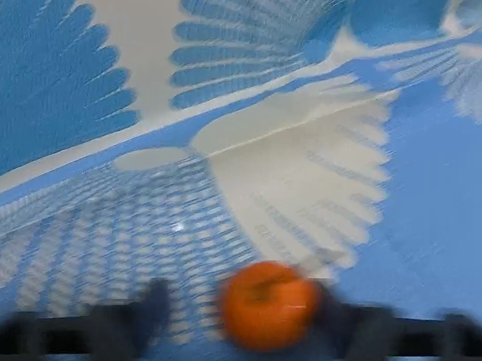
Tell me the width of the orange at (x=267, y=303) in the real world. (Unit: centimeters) To grasp the orange at (x=267, y=303), the gripper must open about 3.6 centimetres.
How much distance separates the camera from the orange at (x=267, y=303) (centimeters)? The orange at (x=267, y=303) has a depth from the camera of 13.5 centimetres.
